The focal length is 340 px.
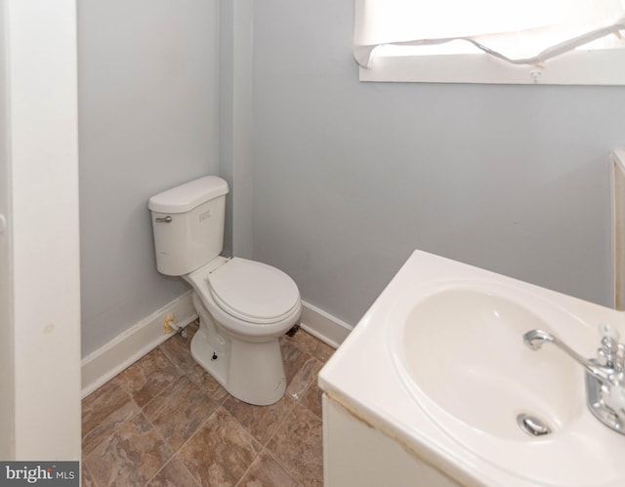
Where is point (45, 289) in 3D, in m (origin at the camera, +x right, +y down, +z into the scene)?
(-0.69, 0.12, 0.89)

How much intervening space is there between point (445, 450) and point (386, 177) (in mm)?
1072

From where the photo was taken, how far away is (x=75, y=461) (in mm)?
1032

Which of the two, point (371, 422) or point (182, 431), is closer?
point (371, 422)

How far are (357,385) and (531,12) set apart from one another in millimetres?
1069

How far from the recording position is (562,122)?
3.27 feet

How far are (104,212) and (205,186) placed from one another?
0.42m

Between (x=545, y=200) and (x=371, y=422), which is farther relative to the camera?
(x=545, y=200)

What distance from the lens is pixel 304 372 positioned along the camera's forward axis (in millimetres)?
1642

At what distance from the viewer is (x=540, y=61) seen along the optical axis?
3.15ft

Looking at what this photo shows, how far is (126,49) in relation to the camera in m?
1.26

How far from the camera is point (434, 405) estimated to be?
0.53 metres

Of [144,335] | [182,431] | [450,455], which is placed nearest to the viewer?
[450,455]

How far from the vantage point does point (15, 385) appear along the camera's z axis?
0.85 meters

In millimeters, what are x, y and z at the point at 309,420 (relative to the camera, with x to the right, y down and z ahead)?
(-14, 725, 1414)

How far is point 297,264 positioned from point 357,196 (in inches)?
21.1

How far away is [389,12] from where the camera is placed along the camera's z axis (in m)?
1.15

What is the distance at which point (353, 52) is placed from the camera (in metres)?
1.32

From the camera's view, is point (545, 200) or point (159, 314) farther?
point (159, 314)

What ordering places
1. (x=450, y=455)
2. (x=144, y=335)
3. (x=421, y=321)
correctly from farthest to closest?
1. (x=144, y=335)
2. (x=421, y=321)
3. (x=450, y=455)

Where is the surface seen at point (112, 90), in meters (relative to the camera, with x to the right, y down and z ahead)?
(-0.73, -0.56, 1.26)

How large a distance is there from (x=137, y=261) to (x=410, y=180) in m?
1.24

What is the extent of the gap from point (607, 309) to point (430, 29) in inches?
36.2
